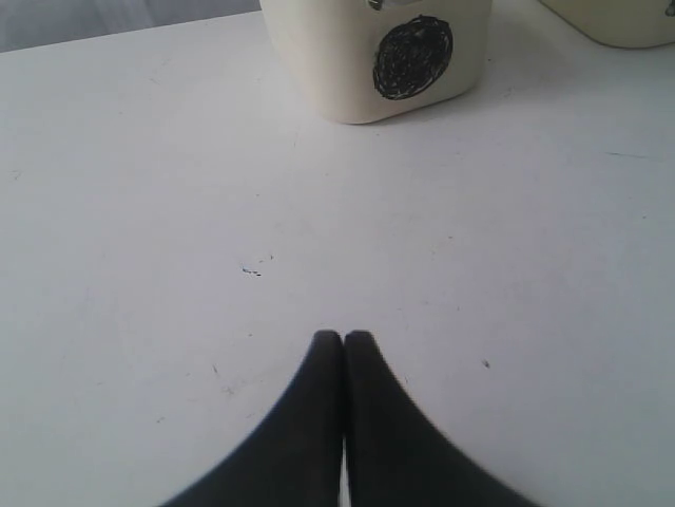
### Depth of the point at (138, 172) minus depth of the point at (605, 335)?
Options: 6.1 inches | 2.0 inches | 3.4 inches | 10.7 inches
6.1 inches

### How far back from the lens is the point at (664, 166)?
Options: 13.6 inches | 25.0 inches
13.6 inches

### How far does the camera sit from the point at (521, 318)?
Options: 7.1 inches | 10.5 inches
10.5 inches

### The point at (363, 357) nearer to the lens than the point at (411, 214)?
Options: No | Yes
Yes

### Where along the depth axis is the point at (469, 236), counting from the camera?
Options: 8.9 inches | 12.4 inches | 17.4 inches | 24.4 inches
12.4 inches

